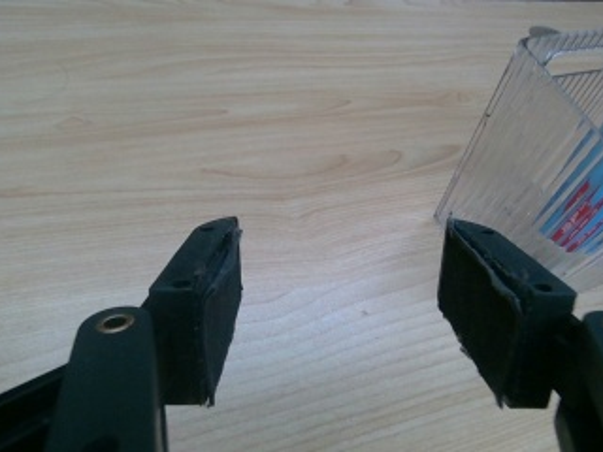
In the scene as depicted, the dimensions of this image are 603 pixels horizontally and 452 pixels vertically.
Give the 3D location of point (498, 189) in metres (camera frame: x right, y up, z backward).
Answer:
(0.099, 0.018, -0.205)

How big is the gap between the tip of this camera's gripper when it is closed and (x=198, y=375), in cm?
5.3

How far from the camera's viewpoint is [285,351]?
0.20m

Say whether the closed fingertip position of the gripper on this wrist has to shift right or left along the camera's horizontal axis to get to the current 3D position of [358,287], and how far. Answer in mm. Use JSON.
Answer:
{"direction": "right", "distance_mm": 22}

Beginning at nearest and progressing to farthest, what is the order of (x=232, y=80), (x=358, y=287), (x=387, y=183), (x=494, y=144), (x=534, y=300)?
(x=534, y=300), (x=494, y=144), (x=358, y=287), (x=387, y=183), (x=232, y=80)

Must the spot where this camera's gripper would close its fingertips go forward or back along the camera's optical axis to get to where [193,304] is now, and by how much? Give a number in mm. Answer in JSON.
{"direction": "back", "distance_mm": 44}

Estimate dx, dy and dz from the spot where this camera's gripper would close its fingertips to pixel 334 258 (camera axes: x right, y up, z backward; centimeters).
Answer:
(0.9, -1.1, -12.0)

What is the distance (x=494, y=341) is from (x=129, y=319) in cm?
6.5

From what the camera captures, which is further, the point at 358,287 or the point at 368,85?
the point at 368,85

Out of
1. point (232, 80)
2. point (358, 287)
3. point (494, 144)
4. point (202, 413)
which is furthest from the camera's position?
point (232, 80)

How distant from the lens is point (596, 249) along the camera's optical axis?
0.16 meters

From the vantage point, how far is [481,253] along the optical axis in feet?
0.28

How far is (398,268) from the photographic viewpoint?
0.24 metres

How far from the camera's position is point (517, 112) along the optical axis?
0.598ft

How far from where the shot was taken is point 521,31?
44.6cm

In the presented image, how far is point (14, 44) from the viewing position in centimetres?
31.2

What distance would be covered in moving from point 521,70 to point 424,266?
0.372 feet

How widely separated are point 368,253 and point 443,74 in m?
0.22

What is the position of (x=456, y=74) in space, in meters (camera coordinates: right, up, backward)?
(0.142, 0.139, -0.373)

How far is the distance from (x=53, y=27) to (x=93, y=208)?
201 mm

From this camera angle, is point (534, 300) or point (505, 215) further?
point (505, 215)

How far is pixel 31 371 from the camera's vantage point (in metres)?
0.18

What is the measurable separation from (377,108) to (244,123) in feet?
0.36

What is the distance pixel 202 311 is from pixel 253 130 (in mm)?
234

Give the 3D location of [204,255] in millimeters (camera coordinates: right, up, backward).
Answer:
(-19, -6, -81)

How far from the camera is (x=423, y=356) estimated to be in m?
0.20
